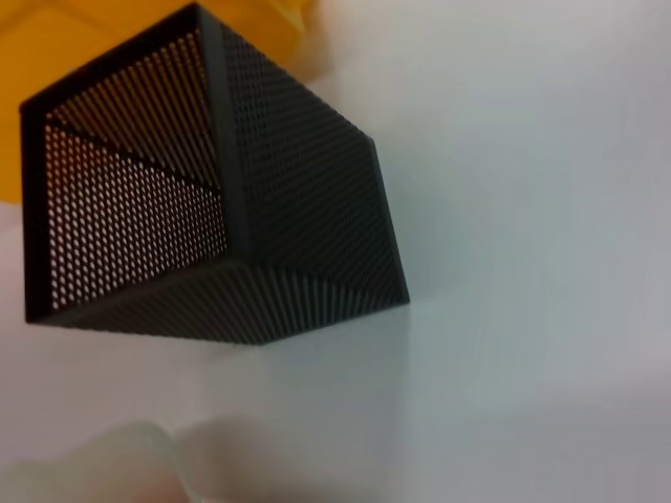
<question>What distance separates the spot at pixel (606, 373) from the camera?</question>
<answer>About 204 millimetres.</answer>
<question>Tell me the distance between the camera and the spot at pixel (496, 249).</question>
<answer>About 229 millimetres.</answer>
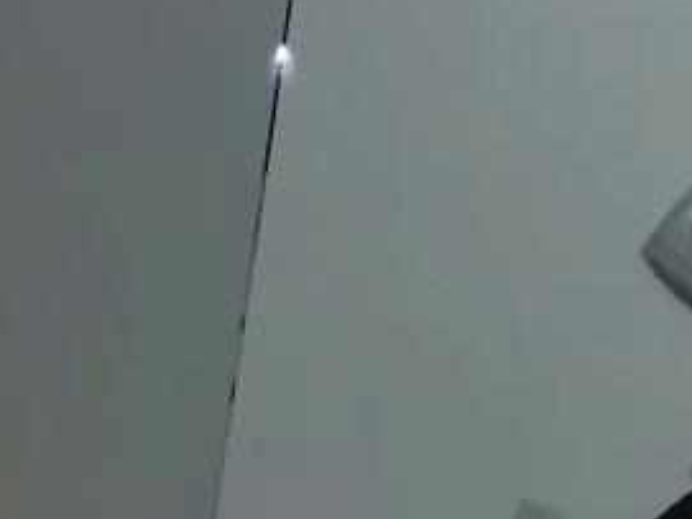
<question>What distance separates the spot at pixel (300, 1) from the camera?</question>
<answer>About 951 millimetres.</answer>
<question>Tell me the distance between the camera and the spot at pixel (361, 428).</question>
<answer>About 911 millimetres.</answer>
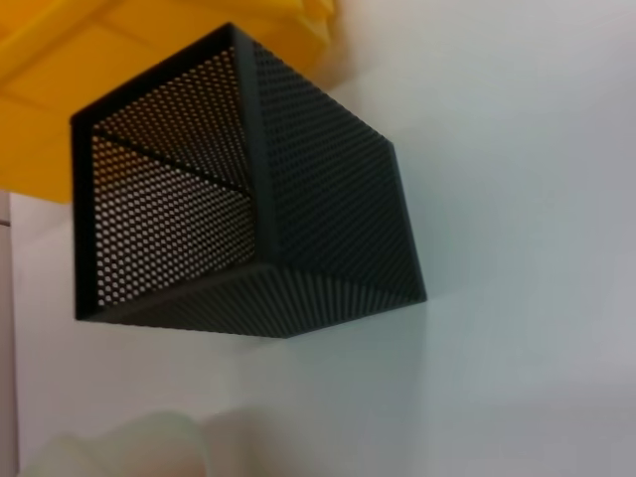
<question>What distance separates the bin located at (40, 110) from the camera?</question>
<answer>About 270 millimetres.</answer>
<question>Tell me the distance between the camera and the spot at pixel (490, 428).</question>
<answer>About 219 millimetres.</answer>
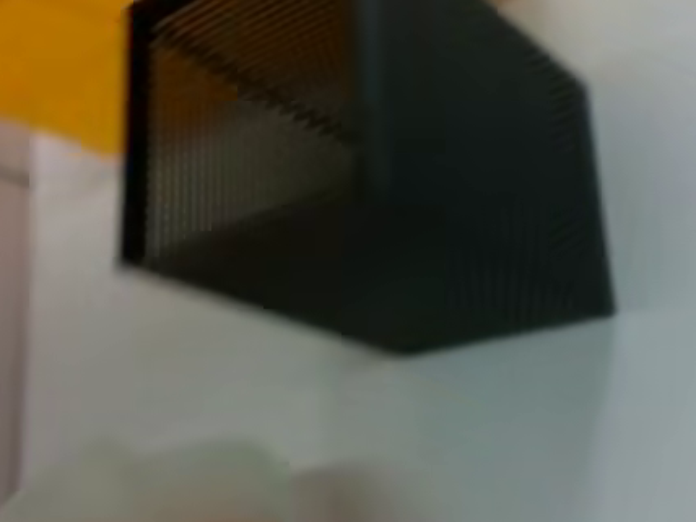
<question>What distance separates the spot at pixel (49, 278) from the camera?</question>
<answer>About 414 millimetres.</answer>
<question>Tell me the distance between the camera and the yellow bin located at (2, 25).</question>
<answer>About 304 millimetres.</answer>
